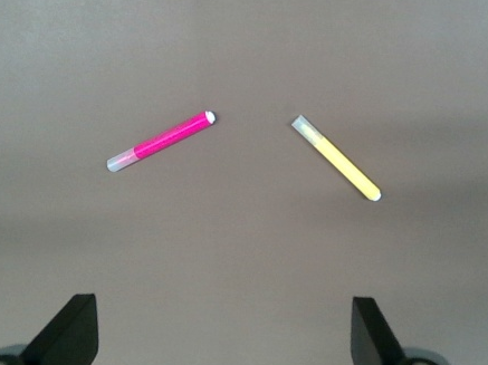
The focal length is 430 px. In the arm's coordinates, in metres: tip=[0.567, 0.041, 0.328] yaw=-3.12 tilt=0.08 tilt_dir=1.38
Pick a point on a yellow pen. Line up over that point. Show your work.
Yellow pen: at (303, 125)
Going straight down, the gripper lands at: (250, 144)
Offset right in the picture: about 0.060 m
Offset up in the picture: about 0.022 m
Picture right, in the arm's axes = (cos(yaw), sin(yaw)) = (cos(-3.12), sin(-3.12)) = (-1.000, -0.022)
Picture up, in the arm's axes = (-sin(yaw), cos(yaw)) = (0.022, -1.000)
Move = offset right * picture right + offset up * picture up = 0.060 * (-1.000, -0.022) + 0.022 * (0.022, -1.000) = (-0.060, -0.023) m
New position = tip + move = (0.567, 0.041) + (-0.060, -0.023) = (0.507, 0.018) m
Length of the move = sqrt((-0.060)^2 + (-0.023)^2) = 0.064 m
Lined up before the move (within 0.02 m)? 0.064 >= 0.02, so no
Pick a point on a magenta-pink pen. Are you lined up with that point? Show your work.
Magenta-pink pen: at (203, 119)
Going straight down, the gripper lands at: (250, 144)
Offset right in the picture: about -0.050 m
Offset up in the picture: about 0.029 m
Picture right, in the arm's axes = (cos(yaw), sin(yaw)) = (cos(-3.12), sin(-3.12)) = (-1.000, -0.022)
Picture up, in the arm's axes = (-sin(yaw), cos(yaw)) = (0.022, -1.000)
Move = offset right * picture right + offset up * picture up = -0.050 * (-1.000, -0.022) + 0.029 * (0.022, -1.000) = (0.051, -0.028) m
New position = tip + move = (0.567, 0.041) + (0.051, -0.028) = (0.618, 0.013) m
Length of the move = sqrt(0.051^2 + (-0.028)^2) = 0.058 m
Lined up (within 0.02 m)? 0.058 >= 0.02, so no
